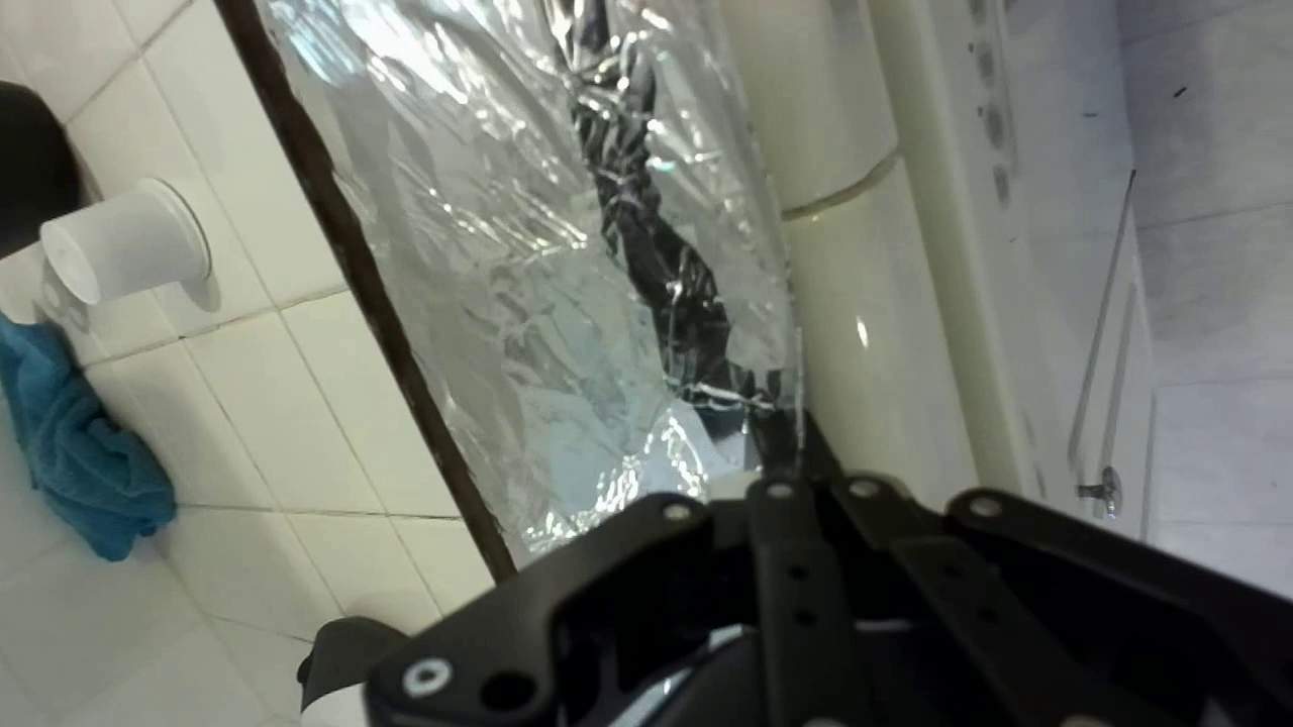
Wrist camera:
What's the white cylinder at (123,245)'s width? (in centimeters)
Approximately 4.0 cm

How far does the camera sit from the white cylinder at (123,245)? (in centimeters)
Approximately 32.1 cm

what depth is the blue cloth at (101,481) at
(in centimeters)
Approximately 51.4 cm

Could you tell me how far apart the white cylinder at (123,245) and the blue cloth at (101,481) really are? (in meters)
Approximately 0.279 m

